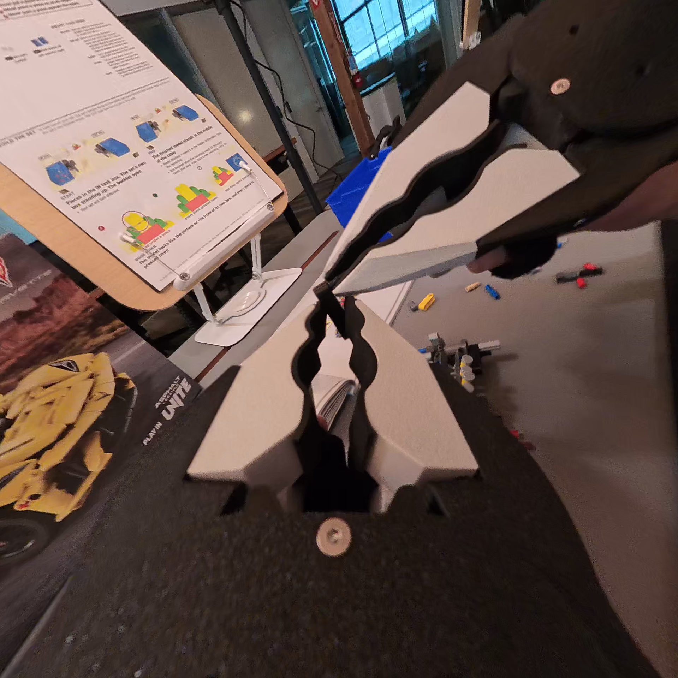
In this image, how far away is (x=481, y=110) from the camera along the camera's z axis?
11.7cm

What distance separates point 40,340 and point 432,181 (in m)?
0.387

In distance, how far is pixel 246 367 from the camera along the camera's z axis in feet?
0.307

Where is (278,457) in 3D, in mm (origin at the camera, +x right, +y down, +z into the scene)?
(-14, 28, 67)

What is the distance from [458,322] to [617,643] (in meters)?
0.277

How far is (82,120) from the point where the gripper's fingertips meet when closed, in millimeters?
499

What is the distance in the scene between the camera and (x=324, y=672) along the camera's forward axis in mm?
37

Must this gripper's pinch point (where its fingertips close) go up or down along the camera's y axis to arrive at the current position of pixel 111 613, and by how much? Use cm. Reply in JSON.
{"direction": "down", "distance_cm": 5.4}

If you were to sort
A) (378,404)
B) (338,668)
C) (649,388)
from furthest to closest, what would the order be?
1. (649,388)
2. (378,404)
3. (338,668)

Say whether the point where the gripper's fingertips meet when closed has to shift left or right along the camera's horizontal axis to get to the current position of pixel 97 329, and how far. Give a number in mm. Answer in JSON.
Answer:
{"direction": "left", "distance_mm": 280}

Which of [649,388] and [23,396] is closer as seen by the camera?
[649,388]

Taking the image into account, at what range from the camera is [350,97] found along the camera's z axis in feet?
12.381

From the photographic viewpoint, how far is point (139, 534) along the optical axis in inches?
2.10

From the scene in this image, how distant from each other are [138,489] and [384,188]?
136 millimetres

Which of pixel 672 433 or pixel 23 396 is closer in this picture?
pixel 672 433

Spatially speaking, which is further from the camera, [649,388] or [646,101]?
[649,388]

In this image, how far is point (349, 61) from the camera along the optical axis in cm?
359.4

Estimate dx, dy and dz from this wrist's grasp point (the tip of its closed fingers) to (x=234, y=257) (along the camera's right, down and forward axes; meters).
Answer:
(-1.209, -0.929, 3.143)

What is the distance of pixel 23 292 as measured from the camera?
0.283 meters

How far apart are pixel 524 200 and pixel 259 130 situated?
535.2cm

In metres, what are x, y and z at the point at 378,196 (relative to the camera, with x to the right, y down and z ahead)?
(0.018, -0.064, 0.128)

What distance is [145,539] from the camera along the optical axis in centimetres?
5.3

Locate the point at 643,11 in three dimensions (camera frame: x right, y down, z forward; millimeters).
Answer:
(106, -114, 99)

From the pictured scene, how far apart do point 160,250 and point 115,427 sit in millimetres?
238

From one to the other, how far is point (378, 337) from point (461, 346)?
162 millimetres

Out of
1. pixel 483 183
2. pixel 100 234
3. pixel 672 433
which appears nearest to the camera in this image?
pixel 483 183

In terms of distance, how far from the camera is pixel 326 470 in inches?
9.10
